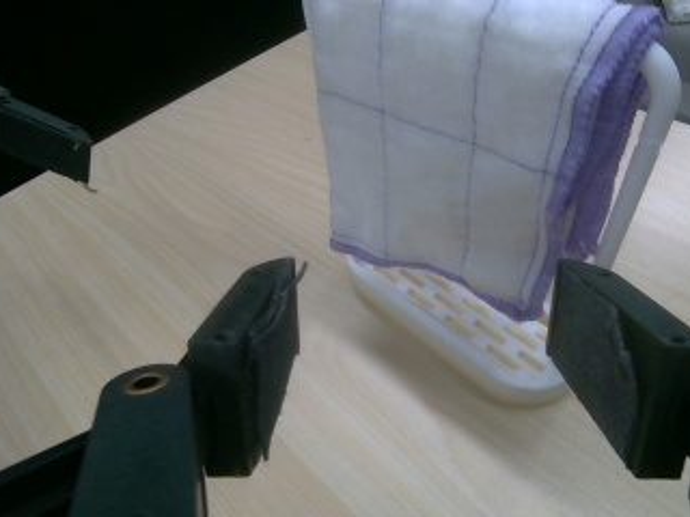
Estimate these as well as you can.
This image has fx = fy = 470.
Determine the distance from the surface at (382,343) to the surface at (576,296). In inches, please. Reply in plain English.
Roughly 8.4 inches.
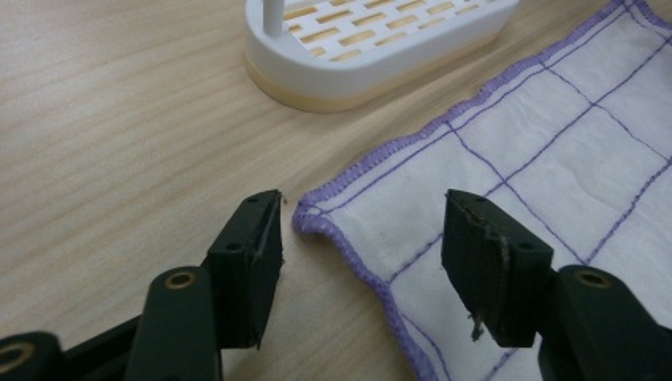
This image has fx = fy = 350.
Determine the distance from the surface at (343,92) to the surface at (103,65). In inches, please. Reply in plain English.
Roughly 4.0 inches.
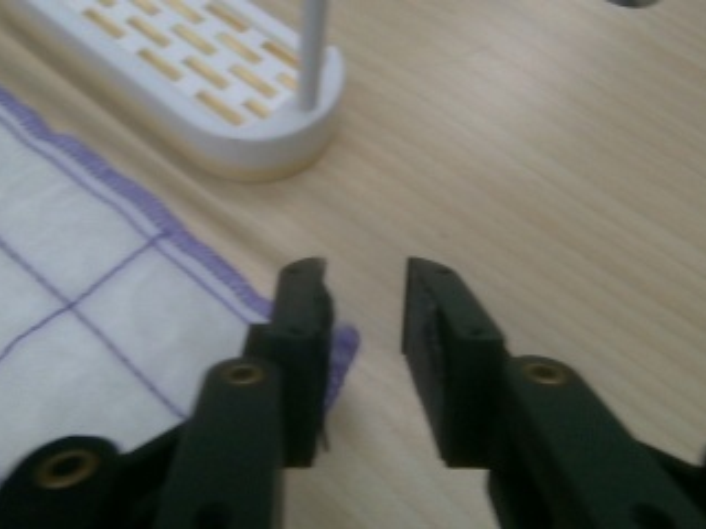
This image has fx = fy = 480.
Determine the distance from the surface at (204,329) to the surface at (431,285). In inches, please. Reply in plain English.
Roughly 3.5 inches.
